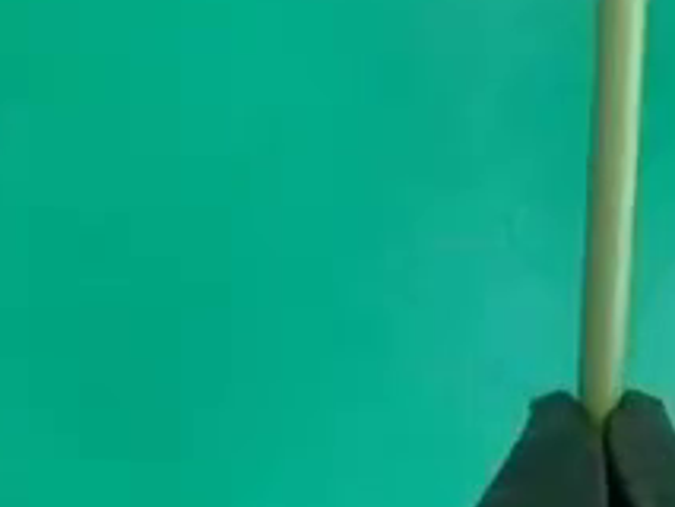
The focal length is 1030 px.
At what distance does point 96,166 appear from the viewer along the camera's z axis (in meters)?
0.17

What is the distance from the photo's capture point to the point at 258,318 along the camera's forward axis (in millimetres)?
169

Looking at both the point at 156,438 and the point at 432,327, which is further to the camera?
the point at 156,438

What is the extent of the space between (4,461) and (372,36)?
0.10 metres

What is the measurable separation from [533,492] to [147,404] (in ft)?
0.36

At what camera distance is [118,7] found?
0.16 m

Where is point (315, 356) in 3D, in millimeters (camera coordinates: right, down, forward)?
(-3, 17, 168)

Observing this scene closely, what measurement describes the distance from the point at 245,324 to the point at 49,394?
40mm

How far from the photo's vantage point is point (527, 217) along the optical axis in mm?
151

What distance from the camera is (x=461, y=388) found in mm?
163

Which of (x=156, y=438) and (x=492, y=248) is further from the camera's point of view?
(x=156, y=438)

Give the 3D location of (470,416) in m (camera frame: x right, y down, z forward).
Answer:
(0.022, 0.026, 0.163)

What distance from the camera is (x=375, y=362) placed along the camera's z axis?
165mm

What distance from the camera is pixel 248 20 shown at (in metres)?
0.15

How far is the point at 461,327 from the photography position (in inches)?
6.29

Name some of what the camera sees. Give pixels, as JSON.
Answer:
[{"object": "tulip stem", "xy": [625, 49]}]

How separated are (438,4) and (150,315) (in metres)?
0.07
